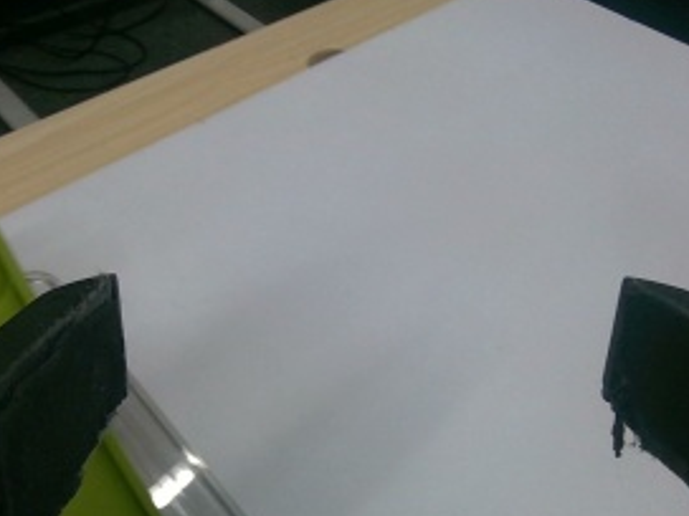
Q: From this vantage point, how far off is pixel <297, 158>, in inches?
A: 14.2 inches from the camera.
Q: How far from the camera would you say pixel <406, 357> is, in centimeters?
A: 27.7 centimeters.
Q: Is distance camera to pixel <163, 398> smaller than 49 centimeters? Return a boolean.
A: True
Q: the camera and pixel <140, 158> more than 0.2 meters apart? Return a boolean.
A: True
